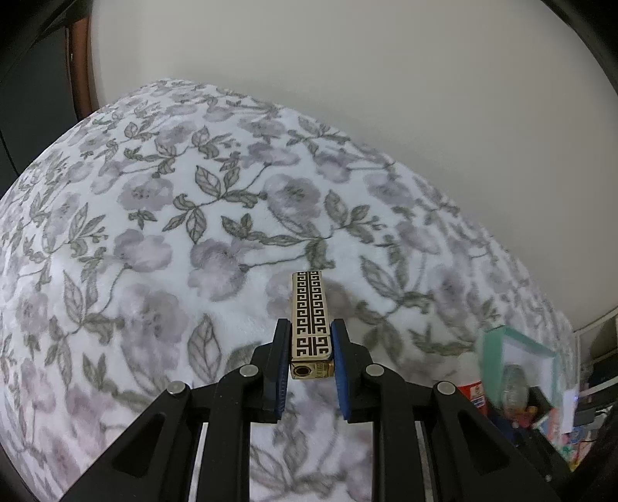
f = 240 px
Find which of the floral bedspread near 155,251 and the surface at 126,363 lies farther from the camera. The floral bedspread near 155,251 is more distant.
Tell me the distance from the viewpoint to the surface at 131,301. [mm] Roughly 153 millimetres.
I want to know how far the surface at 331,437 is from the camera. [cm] About 14.7 centimetres.
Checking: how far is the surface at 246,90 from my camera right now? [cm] I'd say 36.8 centimetres.
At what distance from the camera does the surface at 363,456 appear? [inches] Maybe 5.6 inches.
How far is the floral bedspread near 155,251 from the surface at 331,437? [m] Somewhere around 0.215 metres.
